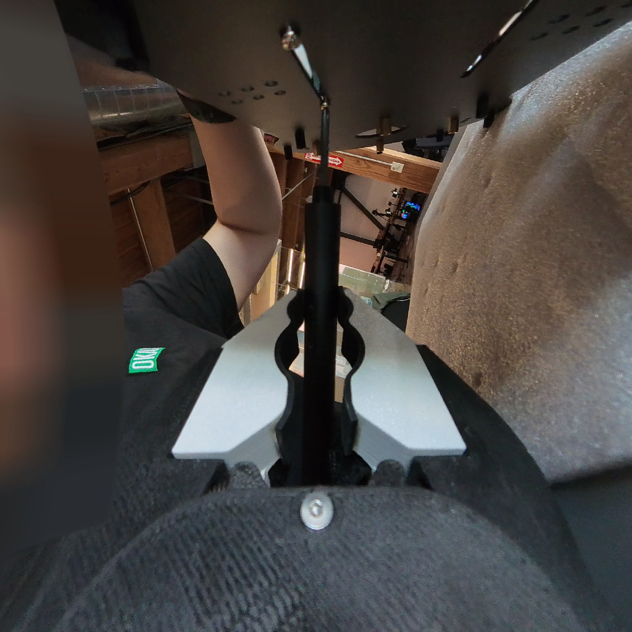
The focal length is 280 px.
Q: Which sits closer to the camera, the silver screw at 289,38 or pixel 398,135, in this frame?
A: silver screw at 289,38
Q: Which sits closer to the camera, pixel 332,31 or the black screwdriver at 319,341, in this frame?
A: pixel 332,31
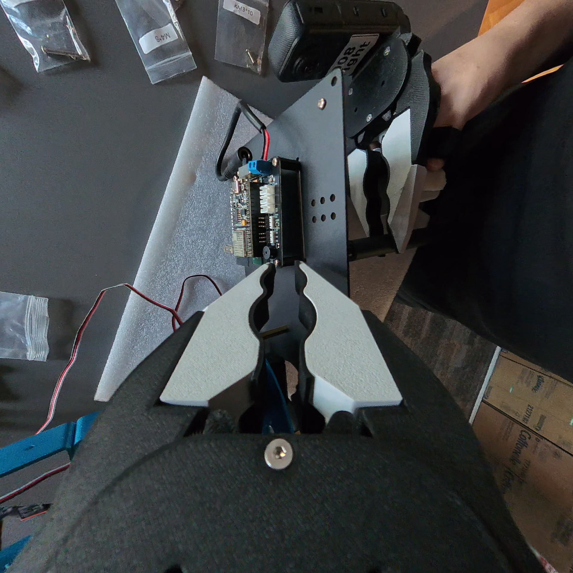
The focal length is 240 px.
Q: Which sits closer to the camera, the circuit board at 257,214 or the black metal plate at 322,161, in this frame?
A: black metal plate
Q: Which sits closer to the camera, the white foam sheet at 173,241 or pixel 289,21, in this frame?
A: pixel 289,21
